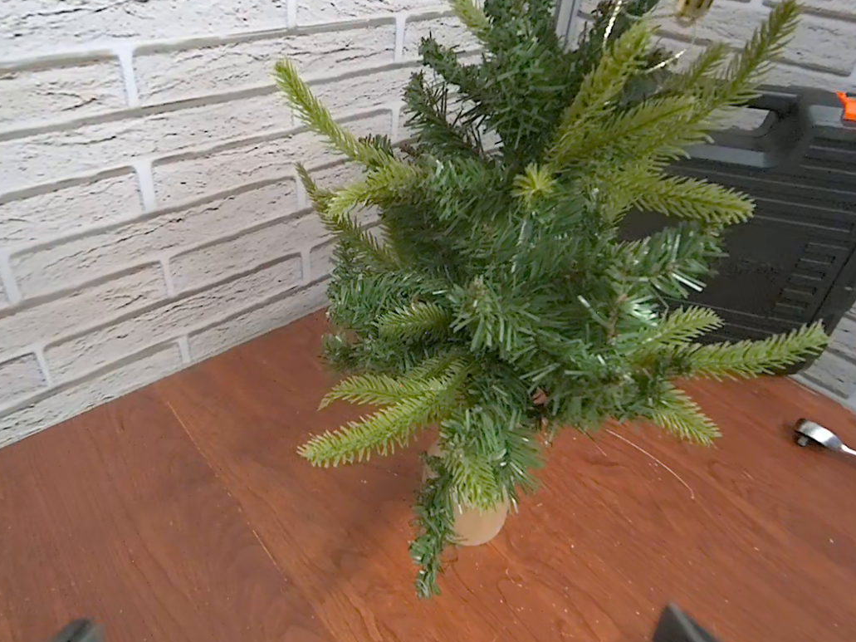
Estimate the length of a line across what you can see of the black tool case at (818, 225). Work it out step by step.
Physical size ≈ 24.8 cm
Endpoints: (804, 88), (830, 329)
Size in pixels = √((830 - 804)² + (329 - 88)²) = 242 px
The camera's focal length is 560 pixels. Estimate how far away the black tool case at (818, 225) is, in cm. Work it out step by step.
Depth = focal length × physical size / size in pixels = 560 × 24.8 / 242 = 57.4 cm
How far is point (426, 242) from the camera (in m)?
0.375
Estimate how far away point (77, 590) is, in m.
0.419
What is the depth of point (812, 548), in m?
0.479
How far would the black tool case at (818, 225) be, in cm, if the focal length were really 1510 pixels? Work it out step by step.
Depth = focal length × physical size / size in pixels = 1510 × 24.8 / 242 = 154.7 cm
